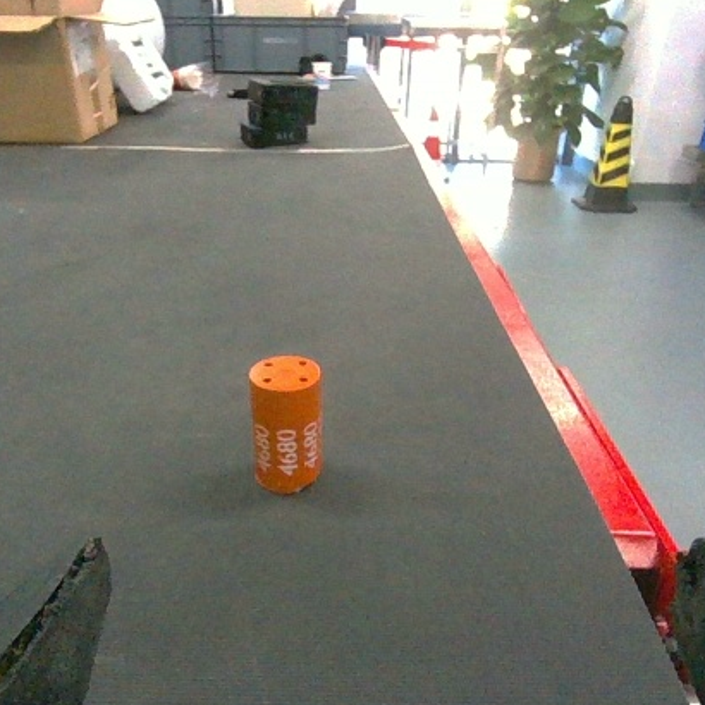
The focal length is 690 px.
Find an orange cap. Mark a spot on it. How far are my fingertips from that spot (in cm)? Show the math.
Where the fingertips would meet: pixel (382, 565), depth ~ 10.1 cm
Orange cap: pixel (286, 425), depth ~ 41.6 cm
Ahead = object depth - fingertip depth = 41.6 - 10.1 = 31.5 cm
Right of the fingertips ~ -3.0 cm
Down from the fingertips ~ -1.3 cm
Straight-line distance = sqrt(ahead**2 + right**2 + down**2) = sqrt(31.5**2 + (-3.0)**2 + (-1.3)**2) = 31.7 cm
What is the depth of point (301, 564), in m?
0.389
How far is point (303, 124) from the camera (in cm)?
148.8
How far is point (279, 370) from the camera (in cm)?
42.3
